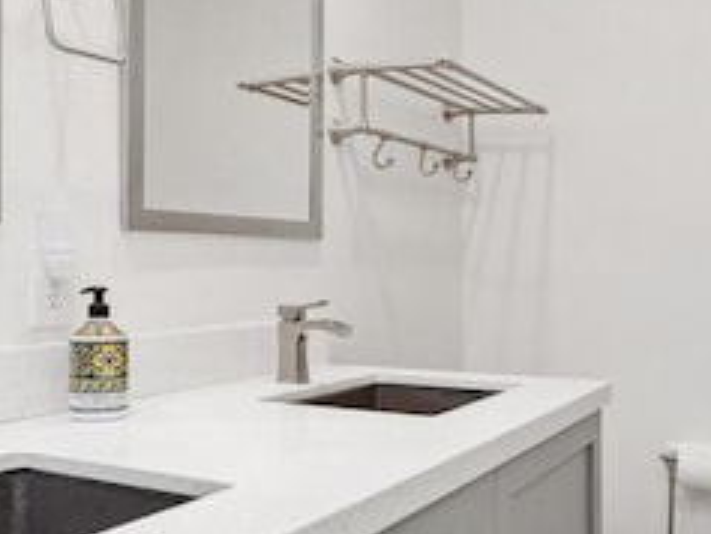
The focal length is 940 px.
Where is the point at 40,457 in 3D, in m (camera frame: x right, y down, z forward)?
(-0.36, 0.21, 1.06)

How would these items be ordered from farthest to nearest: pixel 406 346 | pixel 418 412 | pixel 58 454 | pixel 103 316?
pixel 406 346 → pixel 418 412 → pixel 103 316 → pixel 58 454

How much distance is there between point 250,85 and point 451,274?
3.49 feet

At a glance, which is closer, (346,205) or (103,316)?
(103,316)

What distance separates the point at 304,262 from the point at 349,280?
0.21 metres

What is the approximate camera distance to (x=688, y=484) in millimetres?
2389

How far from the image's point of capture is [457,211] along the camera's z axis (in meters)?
2.75

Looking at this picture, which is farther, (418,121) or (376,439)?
(418,121)

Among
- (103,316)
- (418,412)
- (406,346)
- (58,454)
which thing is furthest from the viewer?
(406,346)

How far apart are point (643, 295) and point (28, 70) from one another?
1.75m

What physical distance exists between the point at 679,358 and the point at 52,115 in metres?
1.75

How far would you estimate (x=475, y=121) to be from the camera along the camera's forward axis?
108 inches

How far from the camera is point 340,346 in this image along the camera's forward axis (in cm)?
217

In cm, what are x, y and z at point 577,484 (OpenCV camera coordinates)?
(38, 37, 165)

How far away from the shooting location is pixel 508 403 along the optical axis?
4.82ft

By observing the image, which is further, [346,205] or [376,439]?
[346,205]

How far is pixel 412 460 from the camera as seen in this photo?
41.1 inches

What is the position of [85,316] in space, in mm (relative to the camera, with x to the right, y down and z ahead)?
(-404, 73, 1399)

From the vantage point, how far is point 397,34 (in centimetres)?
241

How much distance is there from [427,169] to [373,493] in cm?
175

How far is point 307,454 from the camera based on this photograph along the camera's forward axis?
1.07m

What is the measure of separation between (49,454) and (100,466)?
0.27ft

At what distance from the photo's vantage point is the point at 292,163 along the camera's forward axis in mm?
1967
